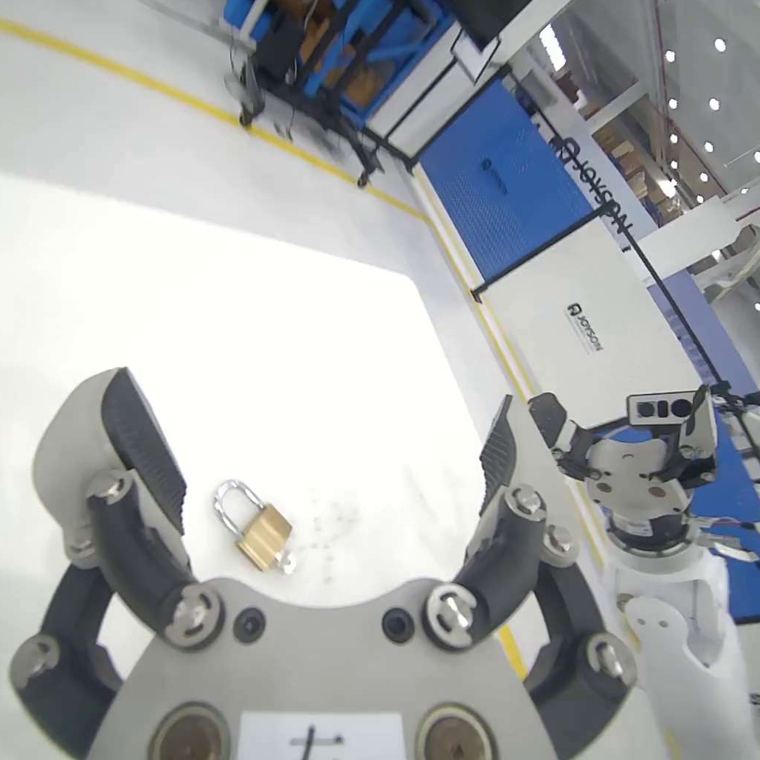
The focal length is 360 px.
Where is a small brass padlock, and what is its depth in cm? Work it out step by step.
Position in the image: (264, 540)
Edge pixels: (237, 546), (275, 509)
Apparent span = sqrt((275 - 237)^2 + (546 - 509)^2) = 53 px
True span ≈ 4.3 cm
Depth = focal length * true span / apparent span = 360 * 4.3 / 53 = 29.2 cm
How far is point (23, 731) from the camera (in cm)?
17.3
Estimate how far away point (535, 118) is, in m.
2.570
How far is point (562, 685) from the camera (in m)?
0.061
